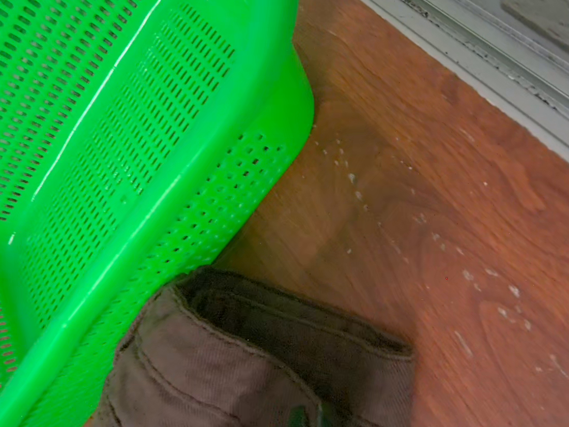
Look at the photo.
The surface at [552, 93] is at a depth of 19.2 centimeters.
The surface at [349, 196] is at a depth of 19.1 centimeters.
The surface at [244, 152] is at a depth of 15.9 centimeters.
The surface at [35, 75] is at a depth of 30.7 centimeters.
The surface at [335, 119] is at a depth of 20.4 centimeters.
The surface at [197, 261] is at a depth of 19.6 centimeters.
